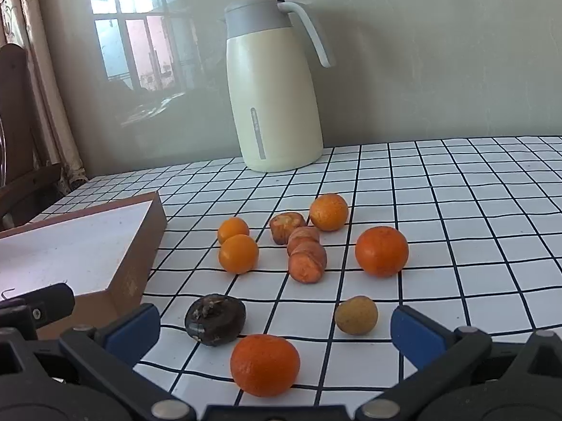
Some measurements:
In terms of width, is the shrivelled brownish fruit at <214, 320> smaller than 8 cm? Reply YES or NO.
YES.

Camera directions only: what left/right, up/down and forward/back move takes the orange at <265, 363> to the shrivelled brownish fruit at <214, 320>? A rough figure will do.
Left by 4 cm; up by 1 cm; forward by 5 cm.

